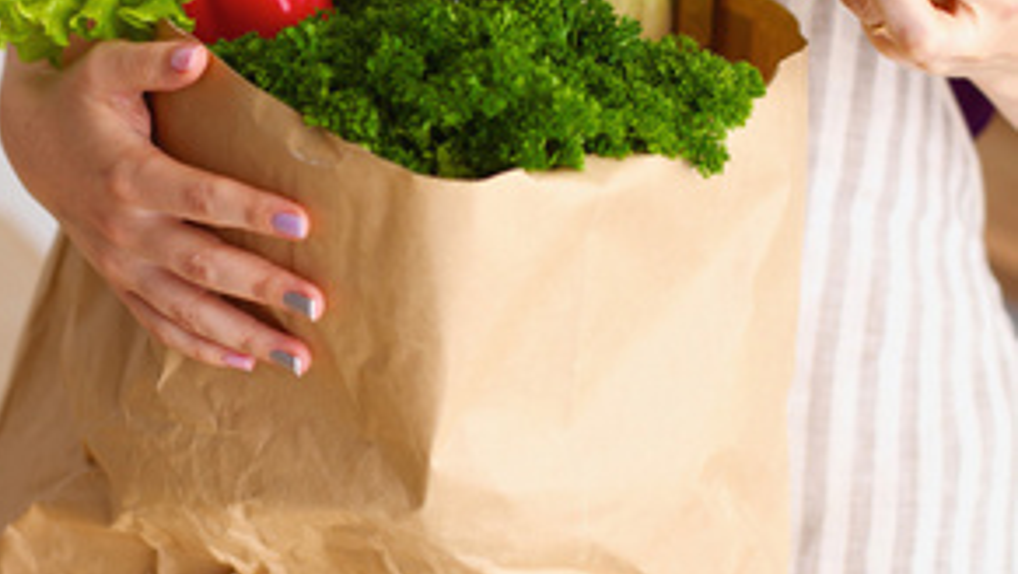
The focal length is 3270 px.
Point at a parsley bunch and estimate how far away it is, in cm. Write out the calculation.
Pixel: (495, 78)
Edge pixels: (222, 43), (753, 99)
Apparent size = sqrt((753 - 222)**2 + (99 - 43)**2) = 534 px
Physical size ~ 21.0 cm
Distance from the camera = focal length * physical size / apparent size = 3270 * 21.0 / 534 = 128.6 cm
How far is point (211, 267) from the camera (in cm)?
132.6
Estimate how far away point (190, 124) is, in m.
1.33
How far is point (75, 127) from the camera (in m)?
1.38
